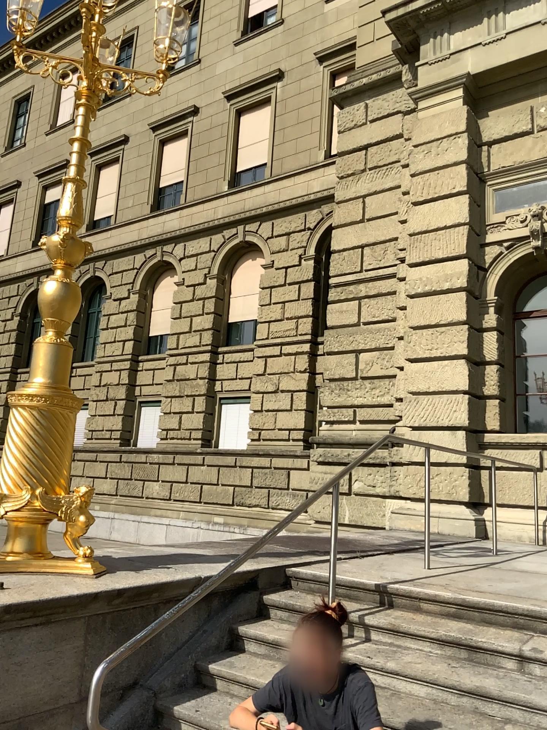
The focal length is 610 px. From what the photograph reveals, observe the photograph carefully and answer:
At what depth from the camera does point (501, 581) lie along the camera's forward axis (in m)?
4.10

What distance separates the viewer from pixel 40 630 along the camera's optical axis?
9.34 feet

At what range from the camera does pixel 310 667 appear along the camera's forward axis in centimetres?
229

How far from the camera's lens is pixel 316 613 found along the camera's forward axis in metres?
2.27

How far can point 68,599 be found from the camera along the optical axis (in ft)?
9.66

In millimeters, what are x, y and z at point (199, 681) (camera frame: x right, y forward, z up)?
(-416, 3461, -1847)

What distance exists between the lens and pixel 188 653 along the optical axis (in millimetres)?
3486

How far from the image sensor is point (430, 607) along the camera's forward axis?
3.71 metres

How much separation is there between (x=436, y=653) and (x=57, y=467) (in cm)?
232

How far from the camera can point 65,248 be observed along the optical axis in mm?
3672

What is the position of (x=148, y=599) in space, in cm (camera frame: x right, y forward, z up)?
(-70, 344, -137)

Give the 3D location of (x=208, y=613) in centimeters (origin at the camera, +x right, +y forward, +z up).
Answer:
(-40, 380, -160)

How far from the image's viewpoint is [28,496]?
3352 mm

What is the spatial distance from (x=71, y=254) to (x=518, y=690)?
131 inches
